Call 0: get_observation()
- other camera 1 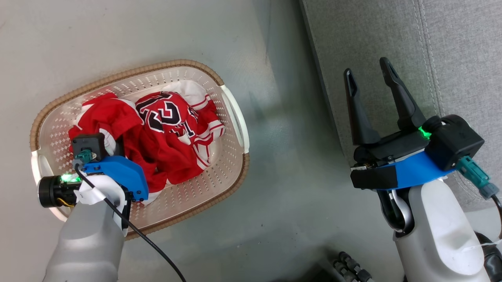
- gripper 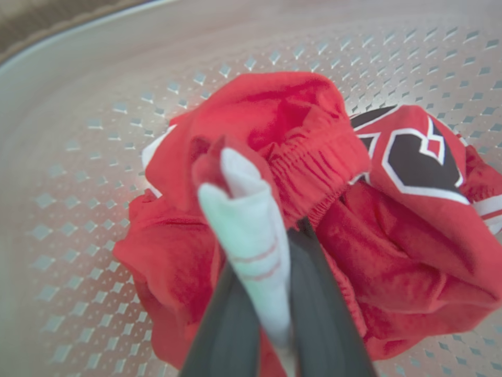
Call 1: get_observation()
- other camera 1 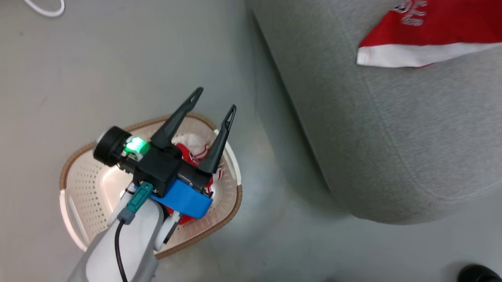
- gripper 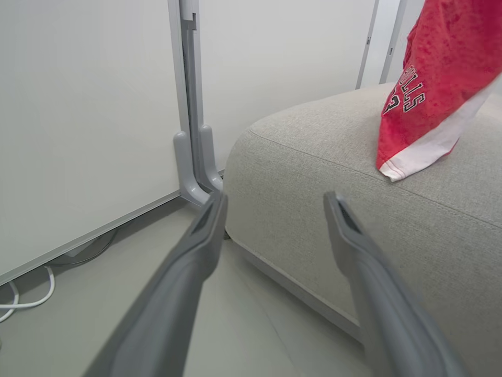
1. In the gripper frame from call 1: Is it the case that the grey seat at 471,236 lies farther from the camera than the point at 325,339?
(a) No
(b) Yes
a
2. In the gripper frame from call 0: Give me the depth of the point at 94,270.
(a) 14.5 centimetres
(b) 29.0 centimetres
a
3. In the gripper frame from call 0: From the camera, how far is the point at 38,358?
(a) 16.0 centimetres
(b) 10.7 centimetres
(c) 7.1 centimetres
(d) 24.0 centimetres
b
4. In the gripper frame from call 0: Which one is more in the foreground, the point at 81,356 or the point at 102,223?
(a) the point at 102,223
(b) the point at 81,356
b
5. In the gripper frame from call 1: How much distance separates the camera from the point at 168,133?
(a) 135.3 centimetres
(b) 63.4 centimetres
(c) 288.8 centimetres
b
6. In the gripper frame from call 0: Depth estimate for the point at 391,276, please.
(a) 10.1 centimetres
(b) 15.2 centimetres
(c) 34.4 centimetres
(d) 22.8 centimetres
a
